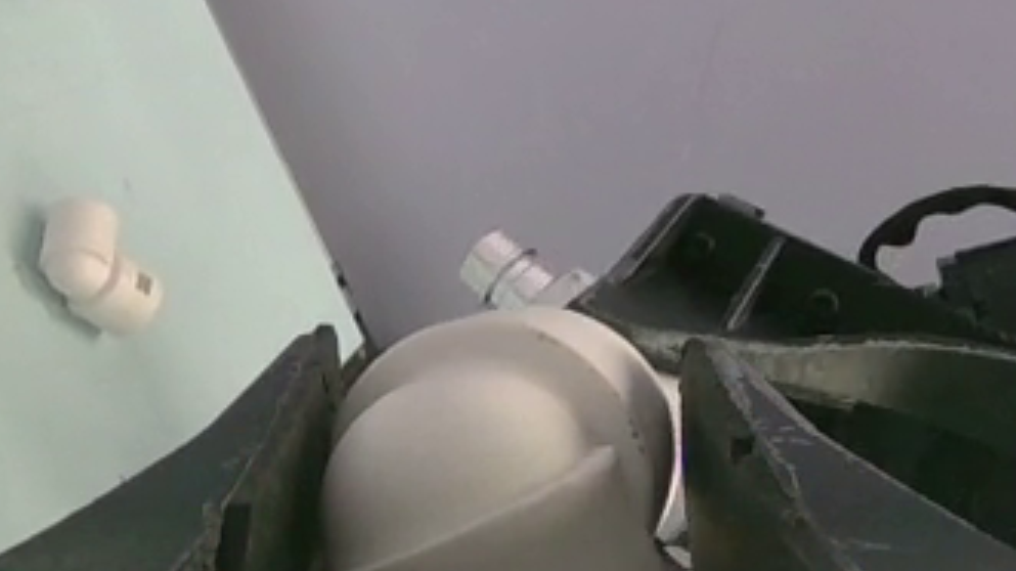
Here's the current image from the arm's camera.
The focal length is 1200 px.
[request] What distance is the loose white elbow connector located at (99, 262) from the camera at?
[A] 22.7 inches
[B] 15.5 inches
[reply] A
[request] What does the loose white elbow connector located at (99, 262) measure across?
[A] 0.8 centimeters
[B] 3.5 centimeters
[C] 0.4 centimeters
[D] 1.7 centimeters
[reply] B
